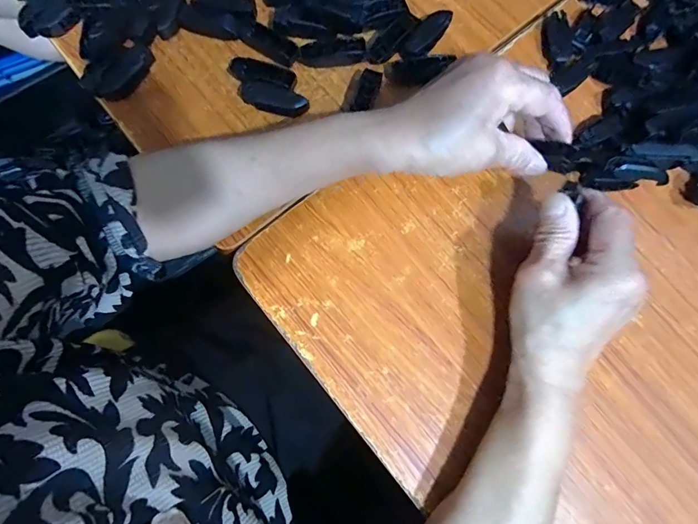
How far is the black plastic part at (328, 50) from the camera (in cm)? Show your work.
Edges: (299, 55), (366, 49)
Physical span ≈ 5.9 cm
Span in pixels = √((366 - 299)² + (55 - 49)²) = 67 px
Focal length ≈ 420 px
Distance = focal length × physical span / span in pixels = 420 × 5.9 / 67 = 37.0 cm
